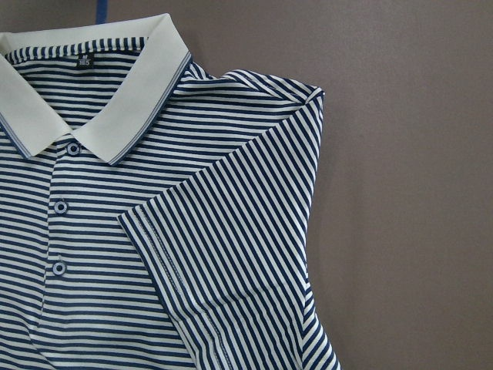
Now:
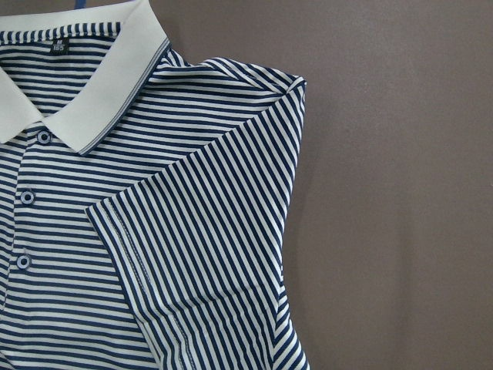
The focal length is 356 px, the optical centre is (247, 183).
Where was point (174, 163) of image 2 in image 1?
[201, 170]
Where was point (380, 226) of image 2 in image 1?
[395, 224]
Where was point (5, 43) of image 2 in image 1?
[31, 58]
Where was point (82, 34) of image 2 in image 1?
[106, 49]
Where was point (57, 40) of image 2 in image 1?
[82, 55]
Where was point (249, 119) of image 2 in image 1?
[271, 128]
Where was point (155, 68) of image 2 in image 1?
[179, 81]
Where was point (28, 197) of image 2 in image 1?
[61, 207]
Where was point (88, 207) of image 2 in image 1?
[120, 215]
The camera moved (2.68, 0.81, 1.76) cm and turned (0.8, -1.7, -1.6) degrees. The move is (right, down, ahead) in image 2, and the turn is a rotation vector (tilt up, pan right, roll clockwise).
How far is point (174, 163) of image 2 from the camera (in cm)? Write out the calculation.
In image 1: (201, 170)
Lens distortion: small
With the camera's turn undone = (201, 170) rotated by (-0.8, 1.7, 1.6) degrees = (212, 174)
Parallax in x = 212 - 174 = 38 px
Pixels from centre = 212 - 247 = -35 px
Depth = (focal length * move right - pixels from centre * move ahead) / parallax = (356 * 2.68 - (-35) * 1.76) / 38 = (954.08 - (-61.6)) / 38 = 1015.68 / 38 = 26.7 cm
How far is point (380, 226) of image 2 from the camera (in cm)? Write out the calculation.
In image 1: (395, 224)
Lens distortion: small
With the camera's turn undone = (395, 224) rotated by (-0.8, 1.7, 1.6) degrees = (407, 234)
Parallax in x = 407 - 380 = 27 px
Pixels from centre = 407 - 247 = 160 px
Depth = (focal length * move right - pixels from centre * move ahead) / parallax = (356 * 2.68 - 160 * 1.76) / 27 = (954.08 - 281.6) / 27 = 672.48 / 27 = 24.9 cm
